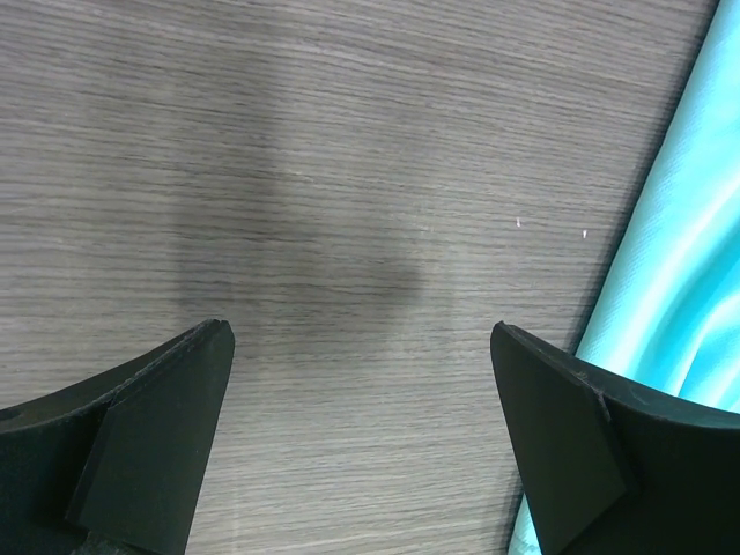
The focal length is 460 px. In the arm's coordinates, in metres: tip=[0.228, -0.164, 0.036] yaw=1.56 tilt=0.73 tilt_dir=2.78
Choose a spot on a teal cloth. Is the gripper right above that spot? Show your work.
Teal cloth: pixel (664, 326)
Where the gripper would land: (342, 315)
Offset right in the image ≈ 0.150 m
Offset up in the image ≈ -0.016 m
Image right, in the arm's axes = (cos(yaw), sin(yaw)) = (cos(1.56), sin(1.56)) = (0.011, 1.000)
Image up, in the arm's axes = (-sin(yaw), cos(yaw)) = (-1.000, 0.011)
Move = offset right * image right + offset up * image up = 0.150 * (0.011, 1.000) + (-0.016) * (-1.000, 0.011) = (0.018, 0.150) m
Target = tip + move = (0.228, -0.164) + (0.018, 0.150) = (0.246, -0.014) m
Length of the move = sqrt(0.018^2 + 0.150^2) = 0.151 m
Lined up (within 0.02 m)? 0.151 >= 0.02, so no
